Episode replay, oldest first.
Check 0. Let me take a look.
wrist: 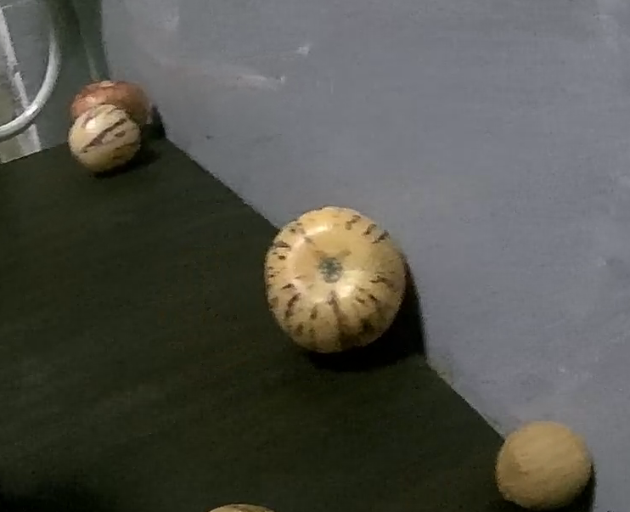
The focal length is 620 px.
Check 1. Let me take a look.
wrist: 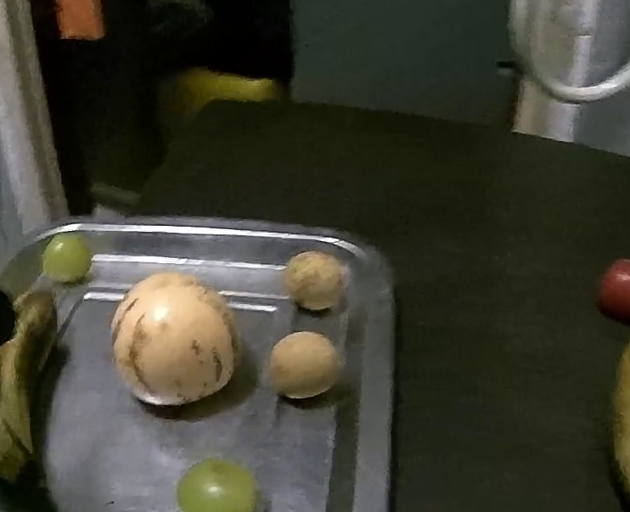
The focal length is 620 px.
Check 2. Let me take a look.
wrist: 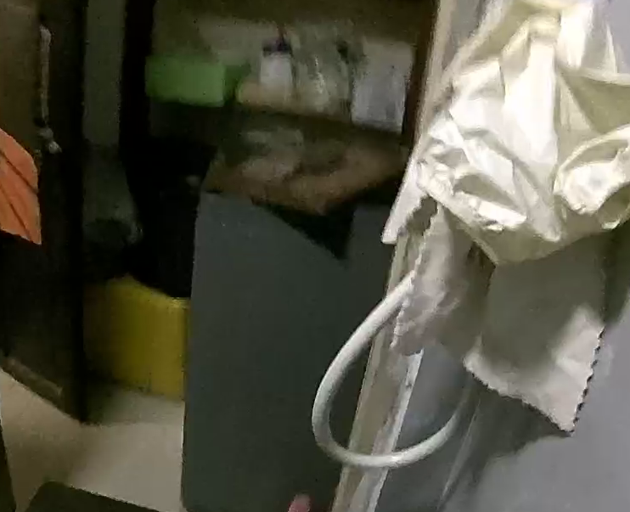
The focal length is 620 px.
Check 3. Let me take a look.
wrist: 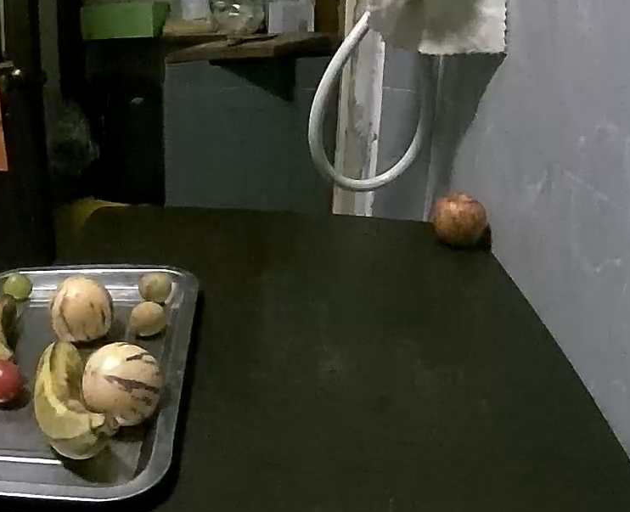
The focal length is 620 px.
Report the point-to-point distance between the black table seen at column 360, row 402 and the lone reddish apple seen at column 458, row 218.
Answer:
About 0.349 metres apart.
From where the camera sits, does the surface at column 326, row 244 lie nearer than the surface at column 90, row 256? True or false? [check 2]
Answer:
True.
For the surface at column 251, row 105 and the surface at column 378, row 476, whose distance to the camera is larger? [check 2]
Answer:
The surface at column 251, row 105 is more distant.
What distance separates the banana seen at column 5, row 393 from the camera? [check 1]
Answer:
That's 0.222 metres.
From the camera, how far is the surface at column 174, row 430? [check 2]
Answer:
Somewhere near 1.819 metres.
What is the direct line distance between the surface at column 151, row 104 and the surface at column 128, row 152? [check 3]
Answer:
I'd say 0.166 metres.
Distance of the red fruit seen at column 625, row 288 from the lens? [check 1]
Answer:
I'd say 0.309 metres.
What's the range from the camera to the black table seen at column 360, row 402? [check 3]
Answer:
Close to 0.436 metres.
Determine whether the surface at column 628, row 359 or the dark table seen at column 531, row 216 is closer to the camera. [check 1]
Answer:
Closer: the surface at column 628, row 359
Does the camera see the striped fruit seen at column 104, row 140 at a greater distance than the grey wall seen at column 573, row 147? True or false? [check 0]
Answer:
True.
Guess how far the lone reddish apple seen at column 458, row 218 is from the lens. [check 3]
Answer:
The camera is 0.724 metres from the lone reddish apple seen at column 458, row 218.
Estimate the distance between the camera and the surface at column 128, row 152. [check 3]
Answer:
It's about 1.917 metres away.
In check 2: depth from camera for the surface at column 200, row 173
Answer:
Somewhere near 1.796 metres.
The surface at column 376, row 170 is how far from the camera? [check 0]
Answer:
0.243 metres, roughly.
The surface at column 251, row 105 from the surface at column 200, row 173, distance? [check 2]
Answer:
Around 0.308 metres.
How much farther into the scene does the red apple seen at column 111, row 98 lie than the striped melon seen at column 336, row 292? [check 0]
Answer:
My estimate is 0.260 metres.
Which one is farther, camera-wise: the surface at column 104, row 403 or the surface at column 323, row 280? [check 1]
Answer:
The surface at column 323, row 280, by depth.
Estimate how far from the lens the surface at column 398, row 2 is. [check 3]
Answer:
Its depth is about 0.755 metres.
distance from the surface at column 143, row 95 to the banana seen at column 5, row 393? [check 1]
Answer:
Just about 1.450 metres.
